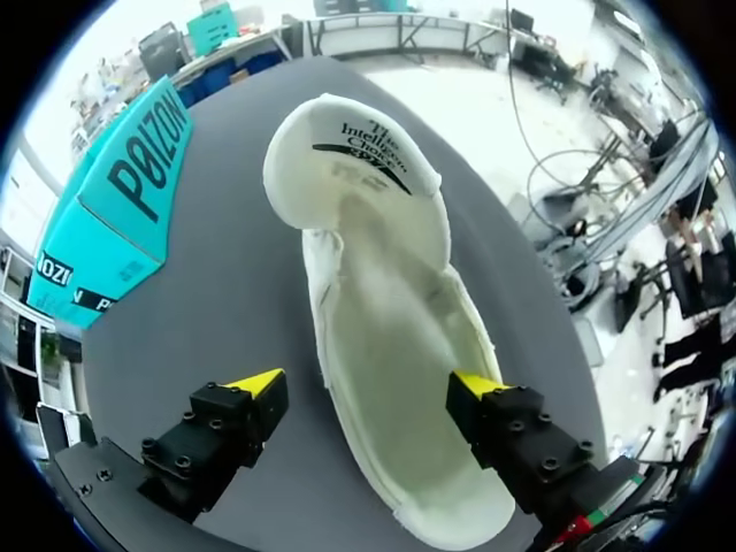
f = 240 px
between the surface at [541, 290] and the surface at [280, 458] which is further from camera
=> the surface at [541, 290]
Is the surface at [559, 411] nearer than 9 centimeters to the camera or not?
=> no
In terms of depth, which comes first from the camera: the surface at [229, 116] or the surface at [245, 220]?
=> the surface at [245, 220]
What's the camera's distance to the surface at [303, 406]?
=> approximately 17.0 centimeters
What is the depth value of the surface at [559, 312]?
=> approximately 18.8 centimeters
